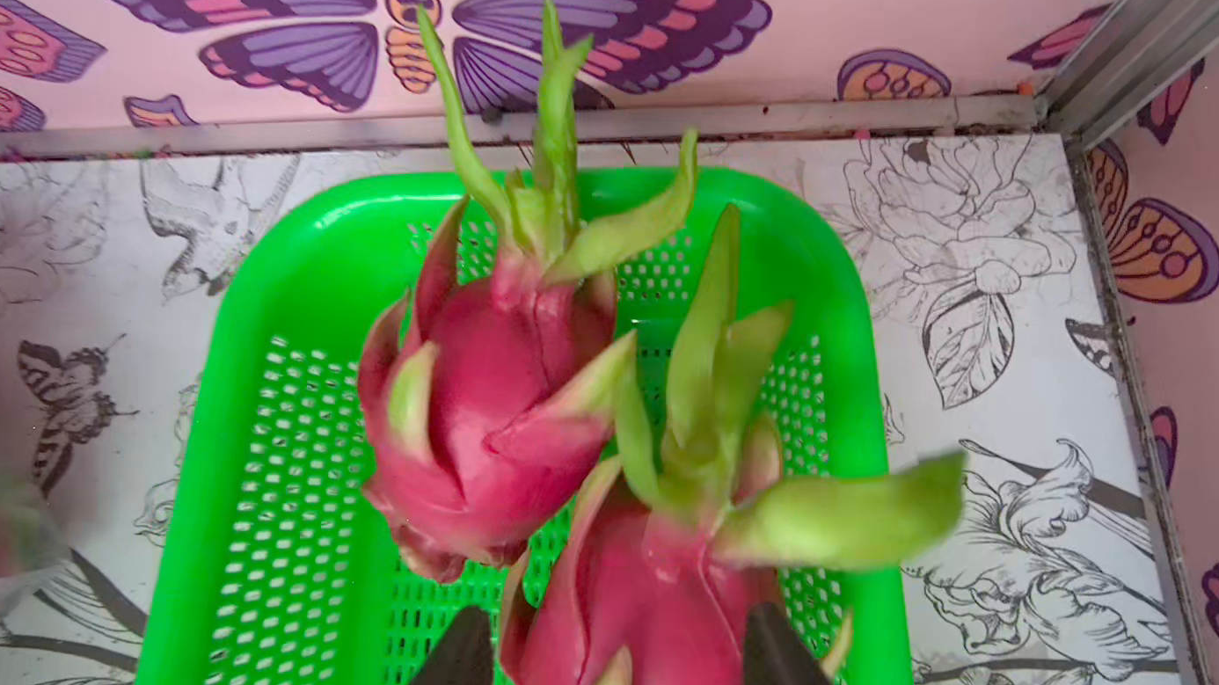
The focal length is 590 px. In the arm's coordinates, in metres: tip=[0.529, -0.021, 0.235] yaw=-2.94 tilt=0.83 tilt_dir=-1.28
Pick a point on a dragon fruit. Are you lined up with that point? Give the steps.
Dragon fruit: at (622, 659)
Going straight down, the gripper lands at: (657, 579)
Gap right in the picture ~ -0.006 m
Gap up in the picture ~ -0.012 m
Picture right, in the arm's axes = (cos(yaw), sin(yaw)) = (cos(-2.94), sin(-2.94)) = (-0.980, -0.200)
Picture up, in the arm's axes = (-sin(yaw), cos(yaw)) = (0.200, -0.980)
Move = gap right * picture right + gap up * picture up = -0.006 * (-0.980, -0.200) + (-0.012) * (0.200, -0.980) = (0.003, 0.013) m
Goal = tip + move = (0.529, -0.021) + (0.003, 0.013) = (0.532, -0.008) m
Distance to move = sqrt(0.003**2 + 0.013**2) = 0.013 m
Lined up (within 0.02 m)? 0.013 < 0.02, so yes
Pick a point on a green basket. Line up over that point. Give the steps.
Green basket: at (293, 633)
Going straight down, the gripper lands at: (657, 579)
Gap right in the picture ~ -0.157 m
Gap up in the picture ~ -0.021 m
Picture right, in the arm's axes = (cos(yaw), sin(yaw)) = (cos(-2.94), sin(-2.94)) = (-0.980, -0.200)
Picture up, in the arm's axes = (-sin(yaw), cos(yaw)) = (0.200, -0.980)
Move = gap right * picture right + gap up * picture up = -0.157 * (-0.980, -0.200) + (-0.021) * (0.200, -0.980) = (0.150, 0.052) m
Goal = tip + move = (0.529, -0.021) + (0.150, 0.052) = (0.679, 0.031) m
Distance to move = sqrt(0.150**2 + 0.052**2) = 0.159 m
Lined up to begin with (within 0.02 m)? 0.159 >= 0.02, so no
